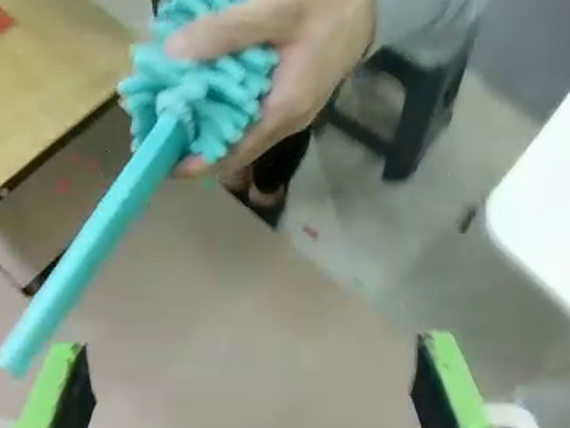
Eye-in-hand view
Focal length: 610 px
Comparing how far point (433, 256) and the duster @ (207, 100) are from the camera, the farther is point (433, 256).
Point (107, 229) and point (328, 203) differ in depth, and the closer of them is point (107, 229).
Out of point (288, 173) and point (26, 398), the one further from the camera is point (288, 173).
